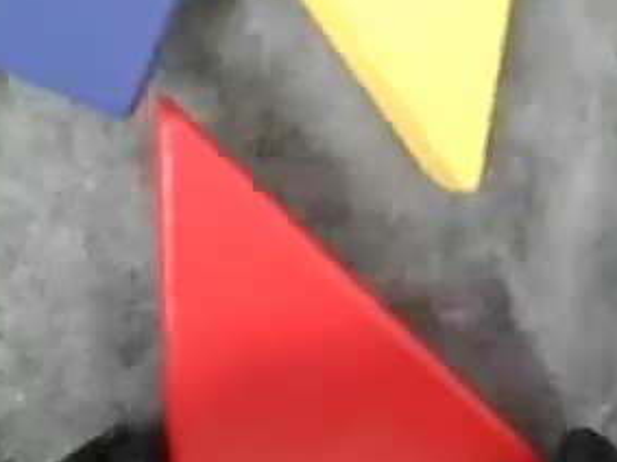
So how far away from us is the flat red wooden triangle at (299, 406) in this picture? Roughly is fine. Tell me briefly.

11cm or so.

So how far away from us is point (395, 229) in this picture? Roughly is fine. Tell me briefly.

11cm or so.

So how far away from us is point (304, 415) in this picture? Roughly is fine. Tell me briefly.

11cm or so.

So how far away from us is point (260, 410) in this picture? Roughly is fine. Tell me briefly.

11cm or so.

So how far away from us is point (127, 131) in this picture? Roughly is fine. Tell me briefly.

11cm or so.

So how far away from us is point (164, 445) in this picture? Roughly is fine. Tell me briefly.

12cm or so.

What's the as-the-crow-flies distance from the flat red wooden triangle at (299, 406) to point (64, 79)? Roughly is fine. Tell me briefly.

I'd say 4cm.

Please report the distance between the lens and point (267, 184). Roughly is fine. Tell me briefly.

Roughly 11cm.

